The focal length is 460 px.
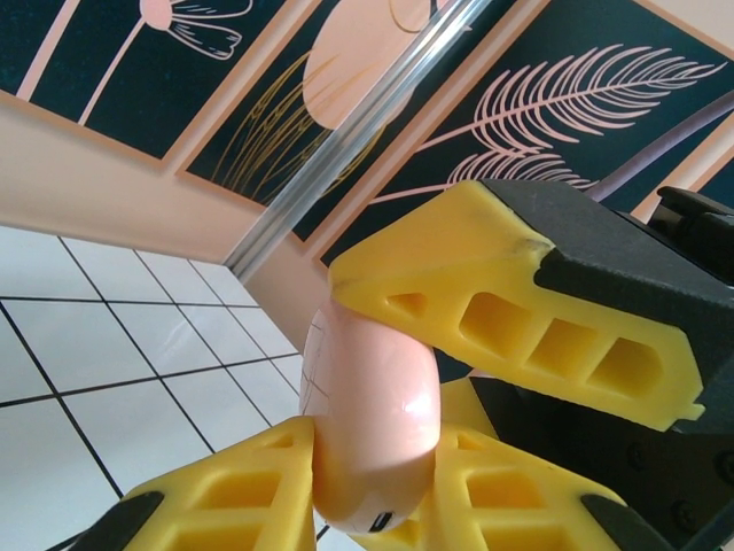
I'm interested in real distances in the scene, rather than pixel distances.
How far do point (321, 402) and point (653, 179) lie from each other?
2.322ft

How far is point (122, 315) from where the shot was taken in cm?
45.1

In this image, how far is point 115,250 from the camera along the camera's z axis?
534 mm

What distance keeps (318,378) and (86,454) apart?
302 mm

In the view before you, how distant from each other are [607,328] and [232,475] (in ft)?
0.209

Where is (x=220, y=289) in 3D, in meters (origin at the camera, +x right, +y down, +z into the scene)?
(-0.212, 0.017, 0.666)

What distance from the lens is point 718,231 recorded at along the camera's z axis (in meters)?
0.102

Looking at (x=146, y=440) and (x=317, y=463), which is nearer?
(x=317, y=463)

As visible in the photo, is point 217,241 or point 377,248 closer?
point 377,248

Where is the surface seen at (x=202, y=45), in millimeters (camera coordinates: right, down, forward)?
(-171, -245, 474)

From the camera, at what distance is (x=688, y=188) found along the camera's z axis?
61.9 cm

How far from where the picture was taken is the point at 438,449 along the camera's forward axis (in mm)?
76

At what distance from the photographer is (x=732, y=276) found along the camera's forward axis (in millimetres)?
97

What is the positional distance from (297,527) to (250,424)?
17.16 inches

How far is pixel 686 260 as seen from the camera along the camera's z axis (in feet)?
0.266

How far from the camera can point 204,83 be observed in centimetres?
51.0

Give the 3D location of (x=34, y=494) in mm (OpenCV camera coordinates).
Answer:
(-192, 126, 262)

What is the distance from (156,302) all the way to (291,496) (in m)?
0.503

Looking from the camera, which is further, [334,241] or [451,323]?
[334,241]

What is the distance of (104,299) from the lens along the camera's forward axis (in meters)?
0.451

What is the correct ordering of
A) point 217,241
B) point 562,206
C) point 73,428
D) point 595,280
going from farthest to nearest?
1. point 217,241
2. point 73,428
3. point 562,206
4. point 595,280

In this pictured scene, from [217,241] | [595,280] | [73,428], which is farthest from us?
[217,241]
